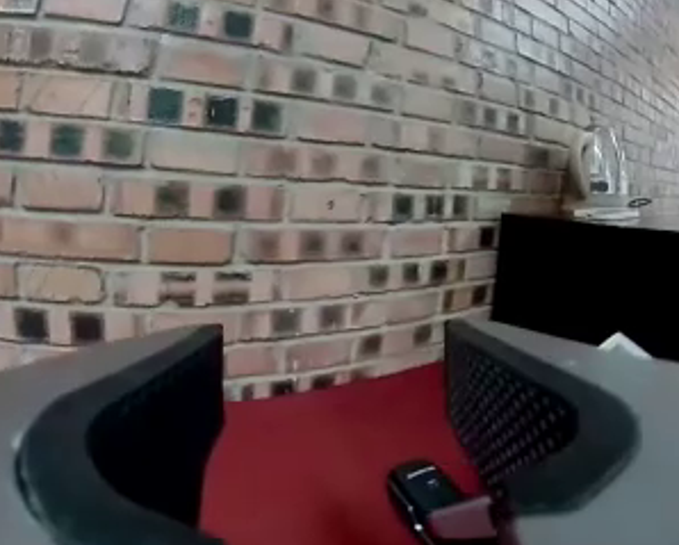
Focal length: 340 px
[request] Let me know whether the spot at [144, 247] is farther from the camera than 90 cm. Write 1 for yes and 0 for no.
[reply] 0
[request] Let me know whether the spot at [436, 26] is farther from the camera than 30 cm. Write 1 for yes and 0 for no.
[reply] 1
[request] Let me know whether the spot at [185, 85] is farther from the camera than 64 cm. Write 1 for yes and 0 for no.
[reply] 0
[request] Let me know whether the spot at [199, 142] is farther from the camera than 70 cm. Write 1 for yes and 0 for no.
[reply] 0
